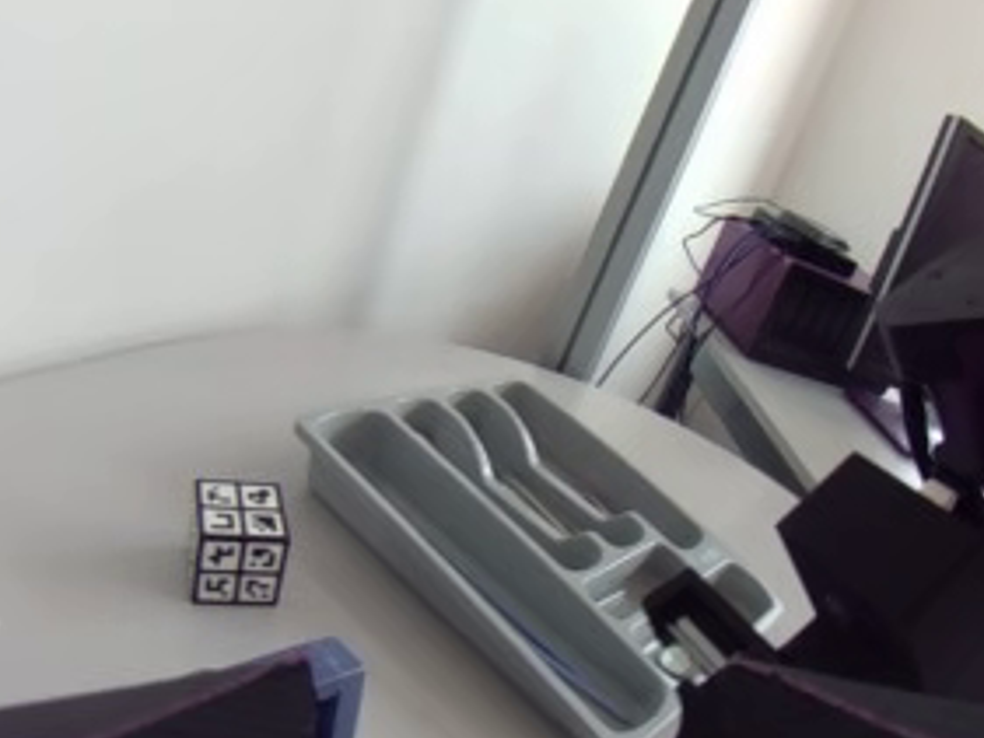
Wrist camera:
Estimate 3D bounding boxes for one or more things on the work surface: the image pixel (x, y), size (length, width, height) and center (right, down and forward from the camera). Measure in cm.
1. black and white cube: [243, 529]; [6.2, 5.7, 6.2]; [-17.2, 11.8, 50.3] cm

